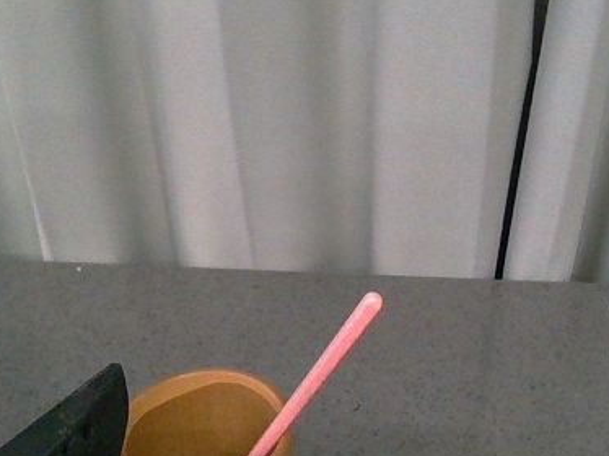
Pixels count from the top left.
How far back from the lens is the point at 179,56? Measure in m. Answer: 0.550 m
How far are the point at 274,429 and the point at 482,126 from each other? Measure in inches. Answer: 14.2 in
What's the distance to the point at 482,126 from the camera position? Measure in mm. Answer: 550 mm
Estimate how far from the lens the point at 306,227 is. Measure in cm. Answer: 64.2 cm
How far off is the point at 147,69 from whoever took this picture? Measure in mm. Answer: 589 mm
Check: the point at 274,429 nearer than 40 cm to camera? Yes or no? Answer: yes
